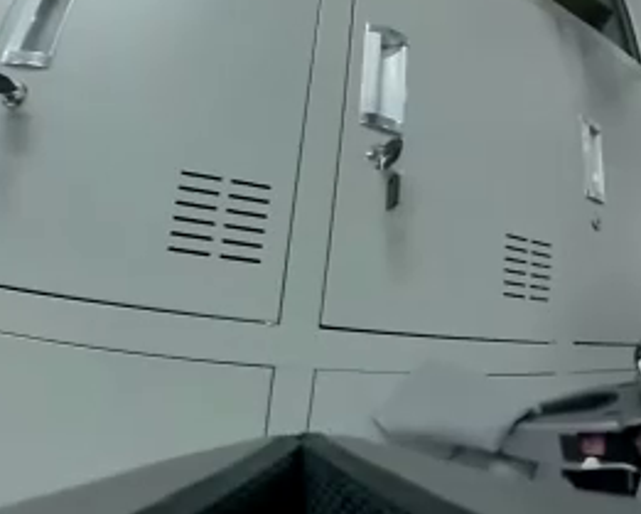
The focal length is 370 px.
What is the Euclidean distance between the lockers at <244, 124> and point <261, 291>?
I get 12.9 cm.
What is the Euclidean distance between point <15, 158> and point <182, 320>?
I get 17.5 cm.
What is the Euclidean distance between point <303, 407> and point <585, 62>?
I get 56.3 cm.
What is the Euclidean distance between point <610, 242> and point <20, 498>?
I get 64.1 cm.
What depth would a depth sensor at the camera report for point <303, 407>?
The camera is 26.5 cm from point <303, 407>.
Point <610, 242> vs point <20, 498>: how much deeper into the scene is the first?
20.3 cm more distance.
